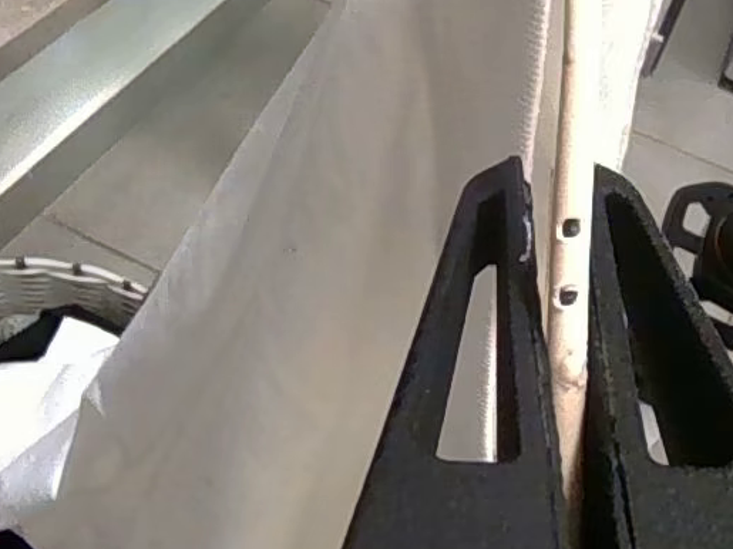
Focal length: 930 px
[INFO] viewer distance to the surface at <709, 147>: 1.41 m
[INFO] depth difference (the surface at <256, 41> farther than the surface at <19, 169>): 0.32 m
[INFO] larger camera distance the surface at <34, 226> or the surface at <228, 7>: the surface at <228, 7>
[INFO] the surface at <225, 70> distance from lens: 1.38 m
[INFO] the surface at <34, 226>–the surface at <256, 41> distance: 0.46 m
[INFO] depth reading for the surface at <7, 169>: 1.10 m
